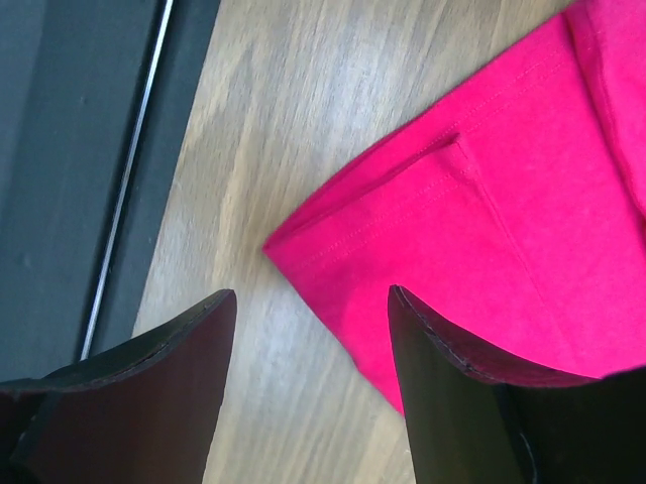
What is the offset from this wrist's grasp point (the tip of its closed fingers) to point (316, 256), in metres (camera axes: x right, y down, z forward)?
(0.001, -0.013, 0.046)

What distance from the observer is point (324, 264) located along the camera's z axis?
7.77 inches

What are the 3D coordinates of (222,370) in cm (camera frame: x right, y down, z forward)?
(-3.3, 4.1, 12.9)

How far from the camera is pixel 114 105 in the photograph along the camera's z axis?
170mm

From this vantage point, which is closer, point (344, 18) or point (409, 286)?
point (344, 18)

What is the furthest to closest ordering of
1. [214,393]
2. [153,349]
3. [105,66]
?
[105,66], [214,393], [153,349]

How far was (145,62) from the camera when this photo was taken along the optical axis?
6.69 inches

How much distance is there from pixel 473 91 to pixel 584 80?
58mm

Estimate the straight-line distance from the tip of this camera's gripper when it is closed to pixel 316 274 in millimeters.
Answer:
49

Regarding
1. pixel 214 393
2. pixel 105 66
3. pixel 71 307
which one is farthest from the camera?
pixel 71 307

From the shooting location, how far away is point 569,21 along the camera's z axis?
0.188 metres

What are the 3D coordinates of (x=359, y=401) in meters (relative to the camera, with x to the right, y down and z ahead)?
(0.019, 0.088, 0.223)

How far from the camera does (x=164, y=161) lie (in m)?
0.180

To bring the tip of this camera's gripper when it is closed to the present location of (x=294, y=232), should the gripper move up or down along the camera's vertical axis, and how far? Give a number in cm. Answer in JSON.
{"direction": "up", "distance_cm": 2.5}

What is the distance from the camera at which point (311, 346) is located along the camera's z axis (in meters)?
0.210

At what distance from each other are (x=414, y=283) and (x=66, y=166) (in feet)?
0.565

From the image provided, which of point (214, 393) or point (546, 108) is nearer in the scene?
point (214, 393)

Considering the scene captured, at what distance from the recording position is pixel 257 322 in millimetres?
202

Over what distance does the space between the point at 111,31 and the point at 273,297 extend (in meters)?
0.136

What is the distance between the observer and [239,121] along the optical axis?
18.0 centimetres

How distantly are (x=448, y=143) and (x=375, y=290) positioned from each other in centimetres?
8.1

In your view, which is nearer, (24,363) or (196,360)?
(196,360)

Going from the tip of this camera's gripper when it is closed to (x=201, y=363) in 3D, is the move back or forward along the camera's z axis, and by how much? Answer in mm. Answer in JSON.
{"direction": "back", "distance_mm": 42}

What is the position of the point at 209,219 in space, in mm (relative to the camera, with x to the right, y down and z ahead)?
(-54, -12, 187)

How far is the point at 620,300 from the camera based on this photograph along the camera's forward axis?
0.230 metres

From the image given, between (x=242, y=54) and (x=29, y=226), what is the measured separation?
0.399 ft

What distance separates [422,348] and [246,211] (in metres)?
0.117
